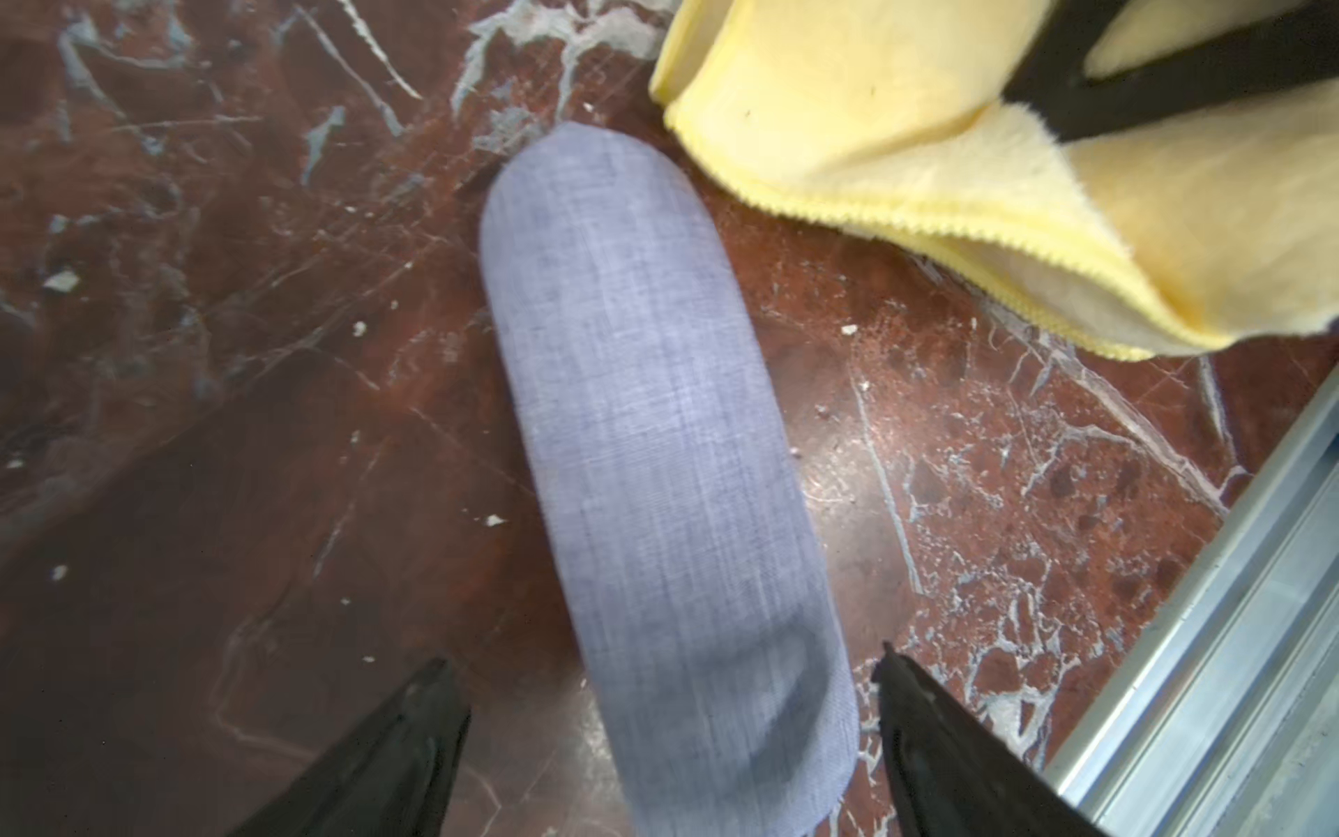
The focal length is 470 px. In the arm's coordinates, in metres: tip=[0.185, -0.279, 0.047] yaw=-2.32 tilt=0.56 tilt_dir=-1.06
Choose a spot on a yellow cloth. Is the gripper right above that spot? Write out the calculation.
Yellow cloth: at (1155, 239)
Going straight down, the gripper lands at: (668, 682)
Offset right in the picture ≈ 0.096 m
Offset up in the picture ≈ 0.084 m
Picture right, in the arm's axes = (cos(yaw), sin(yaw)) = (cos(-2.32), sin(-2.32)) = (-0.681, -0.732)
Picture up, in the arm's axes = (-sin(yaw), cos(yaw)) = (0.732, -0.681)
Move = offset right * picture right + offset up * picture up = 0.096 * (-0.681, -0.732) + 0.084 * (0.732, -0.681) = (-0.004, -0.127) m
New position = tip + move = (0.185, -0.279) + (-0.004, -0.127) = (0.181, -0.406) m
Length of the move = sqrt((-0.004)^2 + (-0.127)^2) = 0.127 m
Lined up (within 0.02 m)? 0.127 >= 0.02, so no
